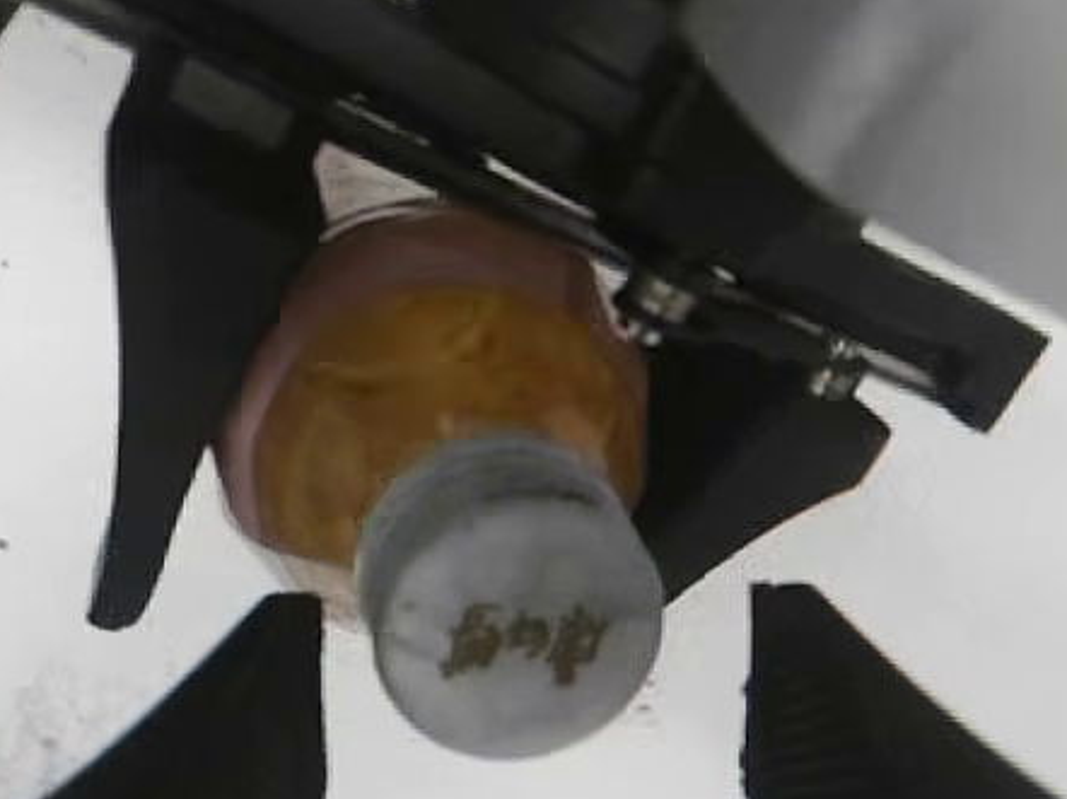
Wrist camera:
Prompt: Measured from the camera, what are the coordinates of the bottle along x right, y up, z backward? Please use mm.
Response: (-10, -10, -110)

